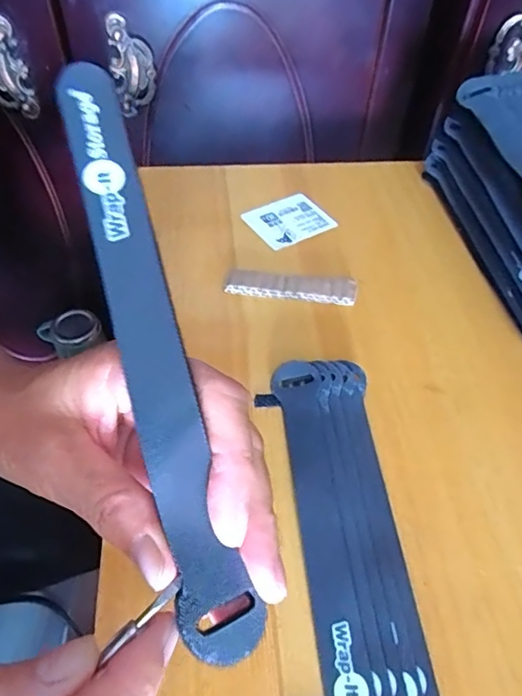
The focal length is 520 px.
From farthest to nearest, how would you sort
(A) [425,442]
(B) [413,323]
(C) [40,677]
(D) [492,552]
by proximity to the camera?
(B) [413,323], (A) [425,442], (D) [492,552], (C) [40,677]

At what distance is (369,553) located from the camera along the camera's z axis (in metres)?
0.23

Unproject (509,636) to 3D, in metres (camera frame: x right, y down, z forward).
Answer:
(0.105, 0.122, 0.221)

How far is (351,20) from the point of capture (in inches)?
19.37

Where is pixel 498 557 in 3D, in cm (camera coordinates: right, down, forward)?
(11.1, 9.8, 24.2)

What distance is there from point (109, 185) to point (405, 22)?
0.47 metres

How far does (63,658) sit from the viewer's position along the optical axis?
0.14 m

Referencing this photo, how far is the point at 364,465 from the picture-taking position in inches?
10.40

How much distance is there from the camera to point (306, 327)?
12.99 inches

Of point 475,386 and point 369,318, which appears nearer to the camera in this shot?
point 475,386

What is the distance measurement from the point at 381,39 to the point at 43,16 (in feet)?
1.01

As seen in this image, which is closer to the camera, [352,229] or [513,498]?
[513,498]

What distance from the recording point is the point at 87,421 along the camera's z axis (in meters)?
0.18

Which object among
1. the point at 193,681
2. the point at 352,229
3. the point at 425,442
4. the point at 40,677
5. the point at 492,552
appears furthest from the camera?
the point at 352,229

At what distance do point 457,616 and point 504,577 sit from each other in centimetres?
3.1

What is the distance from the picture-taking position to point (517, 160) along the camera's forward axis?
339 millimetres

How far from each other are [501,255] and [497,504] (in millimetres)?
172

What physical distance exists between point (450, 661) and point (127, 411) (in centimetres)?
16.6

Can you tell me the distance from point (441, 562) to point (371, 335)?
141mm

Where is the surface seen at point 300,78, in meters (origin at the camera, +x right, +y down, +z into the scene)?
(0.040, -0.273, 0.528)

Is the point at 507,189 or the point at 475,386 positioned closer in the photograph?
the point at 475,386

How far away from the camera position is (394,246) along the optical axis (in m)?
0.39

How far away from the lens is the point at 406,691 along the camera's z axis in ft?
0.66
